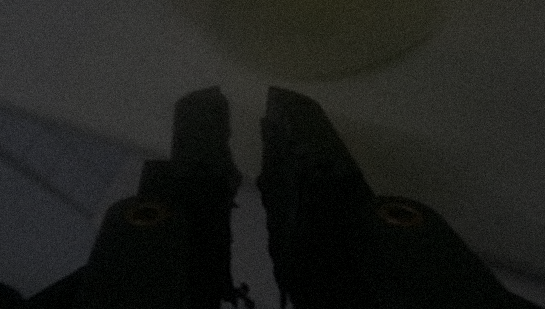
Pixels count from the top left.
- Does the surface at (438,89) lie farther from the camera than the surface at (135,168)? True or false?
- False.
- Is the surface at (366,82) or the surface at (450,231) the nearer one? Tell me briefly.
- The surface at (450,231), I think.
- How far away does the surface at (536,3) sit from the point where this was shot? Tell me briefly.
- 15.7 cm or so.
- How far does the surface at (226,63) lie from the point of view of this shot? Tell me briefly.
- Roughly 16.6 cm.
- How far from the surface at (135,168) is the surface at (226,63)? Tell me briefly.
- It comes to 22.8 cm.
